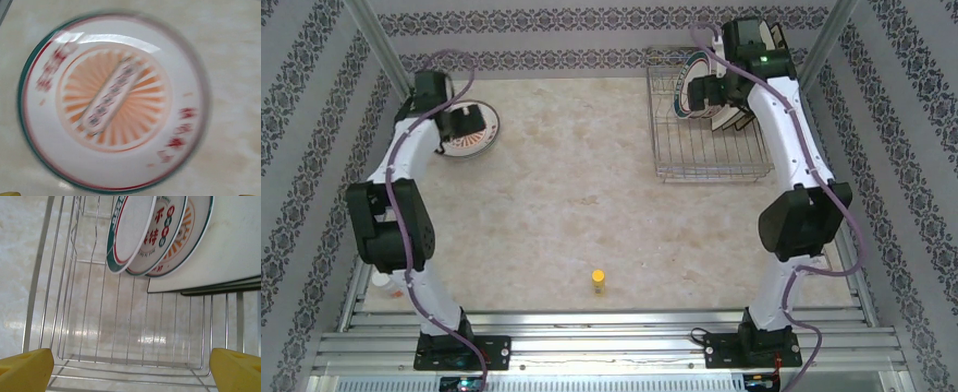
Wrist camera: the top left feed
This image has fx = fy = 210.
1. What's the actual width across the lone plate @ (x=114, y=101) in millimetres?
About 205mm across.
